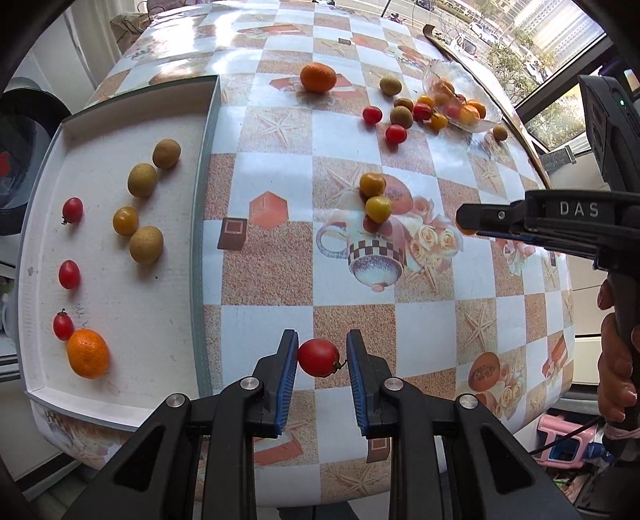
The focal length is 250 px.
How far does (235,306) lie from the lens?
166 millimetres

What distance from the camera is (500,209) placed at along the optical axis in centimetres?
11.8

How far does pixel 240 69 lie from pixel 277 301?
0.884 feet

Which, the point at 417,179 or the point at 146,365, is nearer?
the point at 146,365

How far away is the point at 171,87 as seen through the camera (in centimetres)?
15.3

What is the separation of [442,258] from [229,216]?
18.7 centimetres

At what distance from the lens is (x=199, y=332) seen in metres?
0.138

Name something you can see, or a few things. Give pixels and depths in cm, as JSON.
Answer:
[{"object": "white tray", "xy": [120, 295], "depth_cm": 14.1}, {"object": "desk", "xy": [264, 276], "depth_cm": 17.4}]

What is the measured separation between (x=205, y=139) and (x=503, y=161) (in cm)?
38.7

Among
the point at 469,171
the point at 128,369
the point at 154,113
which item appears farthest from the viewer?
the point at 469,171

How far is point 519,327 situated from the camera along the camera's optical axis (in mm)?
221

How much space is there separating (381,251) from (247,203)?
11.4cm

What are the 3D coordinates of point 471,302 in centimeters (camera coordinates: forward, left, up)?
(20.9, -14.5, -2.8)

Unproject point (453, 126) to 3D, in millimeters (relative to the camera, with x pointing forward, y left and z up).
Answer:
(257, -178, 200)

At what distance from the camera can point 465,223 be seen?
0.147 metres

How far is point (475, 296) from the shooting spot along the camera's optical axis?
212mm

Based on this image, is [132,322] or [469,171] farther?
[469,171]

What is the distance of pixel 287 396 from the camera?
0.085 m
